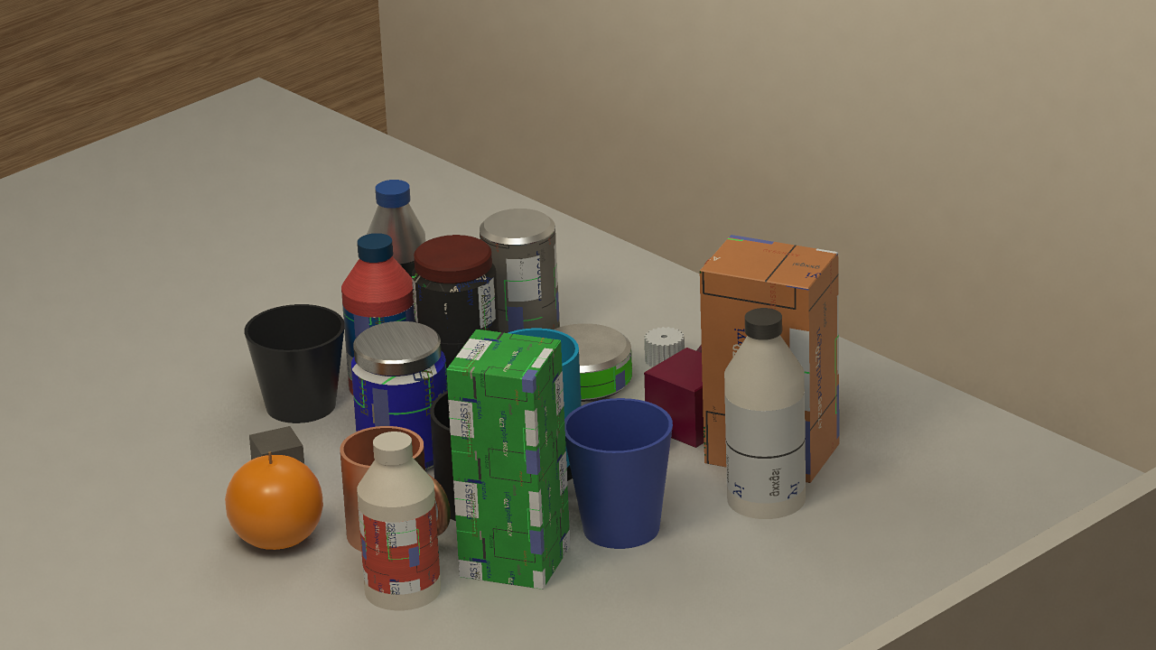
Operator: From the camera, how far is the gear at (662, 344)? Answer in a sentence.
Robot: I'd estimate 326 cm.
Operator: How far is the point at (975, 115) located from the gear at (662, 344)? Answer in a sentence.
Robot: I get 35 cm.
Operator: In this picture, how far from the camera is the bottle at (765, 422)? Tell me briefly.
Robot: Looks like 300 cm.
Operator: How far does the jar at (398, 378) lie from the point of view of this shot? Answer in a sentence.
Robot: I'd say 308 cm.
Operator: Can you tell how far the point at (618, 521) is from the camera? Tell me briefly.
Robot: Estimated at 299 cm.
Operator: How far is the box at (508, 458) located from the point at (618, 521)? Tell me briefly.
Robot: Close to 13 cm.
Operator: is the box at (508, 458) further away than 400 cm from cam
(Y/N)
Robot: N.
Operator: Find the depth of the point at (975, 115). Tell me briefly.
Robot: 334 cm.
